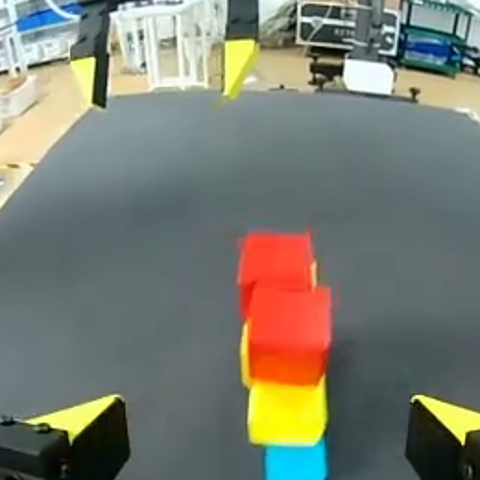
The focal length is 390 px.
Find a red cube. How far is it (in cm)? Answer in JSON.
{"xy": [288, 320], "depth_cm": 14.3}
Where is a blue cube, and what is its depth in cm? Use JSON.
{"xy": [296, 468], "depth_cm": 18.3}
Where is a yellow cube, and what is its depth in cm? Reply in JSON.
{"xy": [288, 416], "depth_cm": 14.9}
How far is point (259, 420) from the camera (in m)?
0.151
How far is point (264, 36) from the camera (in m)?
3.533
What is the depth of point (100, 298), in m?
0.295
